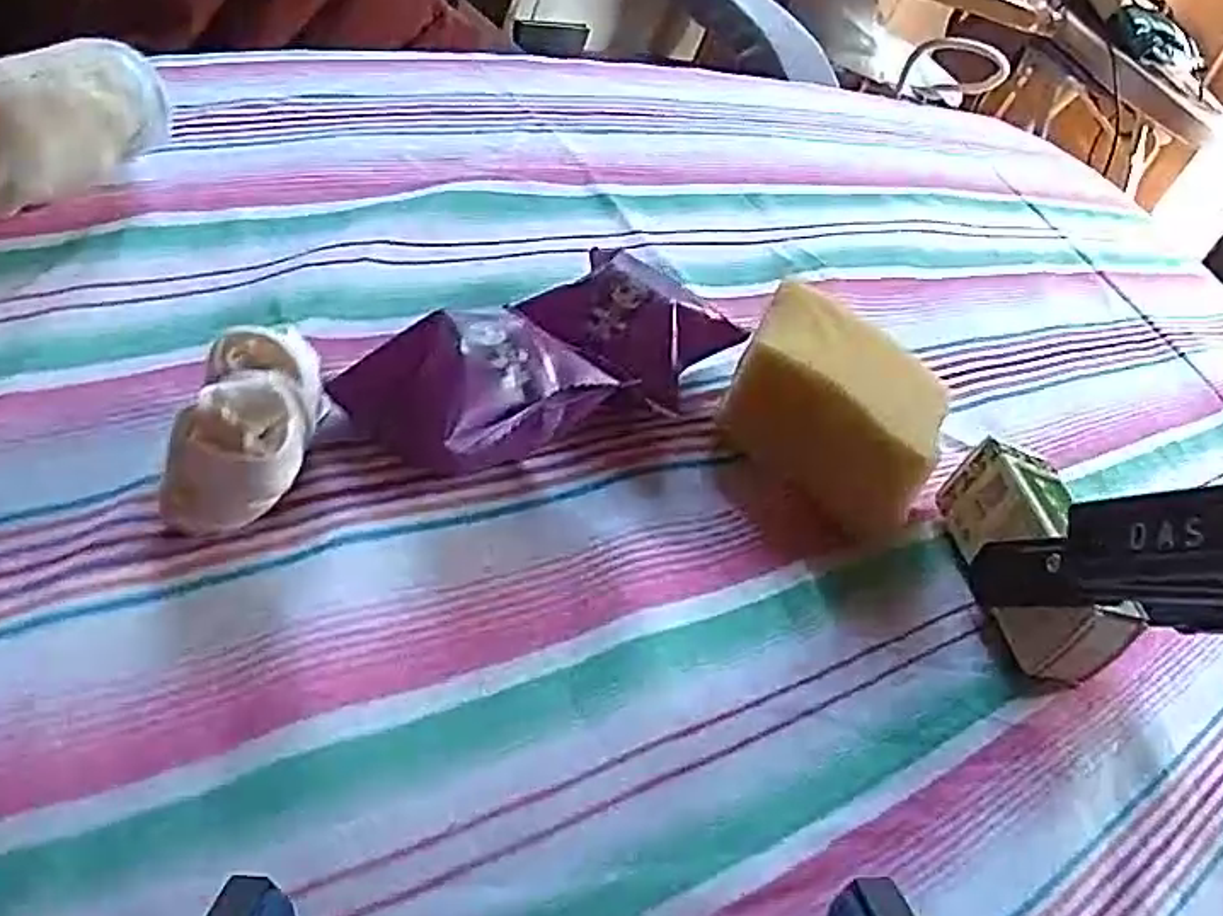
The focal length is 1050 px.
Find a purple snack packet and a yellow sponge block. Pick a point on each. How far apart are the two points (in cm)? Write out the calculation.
Purple snack packet: pixel (632, 312), depth ≈ 28.1 cm
Yellow sponge block: pixel (840, 412), depth ≈ 27.7 cm
Gap in the image plane ≈ 6.4 cm
Depth gap = 28.1 - 27.7 = 0.4 cm
Total distance = sqrt(gap in the image plane^2 + depth gap^2) = sqrt(6.4^2 + 0.4^2) = 6.4 cm
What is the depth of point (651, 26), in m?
1.480
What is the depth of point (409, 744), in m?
0.207
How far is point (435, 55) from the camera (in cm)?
41.8
